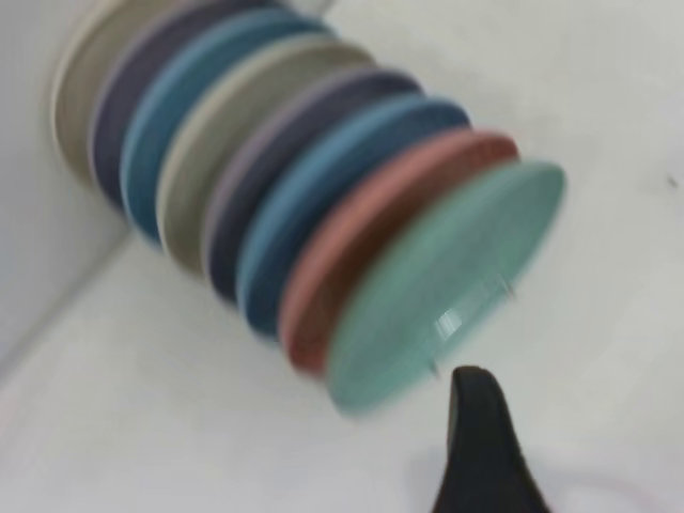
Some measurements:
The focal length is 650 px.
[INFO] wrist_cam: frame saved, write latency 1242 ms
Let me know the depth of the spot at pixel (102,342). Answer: The spot at pixel (102,342) sits about 561 millimetres away.
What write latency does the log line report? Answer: 1242 ms
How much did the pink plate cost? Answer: The photo can't show what the plate cost.
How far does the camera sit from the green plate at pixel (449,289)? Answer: Roughly 451 millimetres.
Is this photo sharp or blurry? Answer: The photo is blurry, with soft edges throughout.
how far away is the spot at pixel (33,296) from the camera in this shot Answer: It's 545 millimetres away.
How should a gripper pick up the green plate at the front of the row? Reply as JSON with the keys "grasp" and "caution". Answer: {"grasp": "pinch the exposed rim", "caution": "lift it slowly without knocking the plate behind it"}
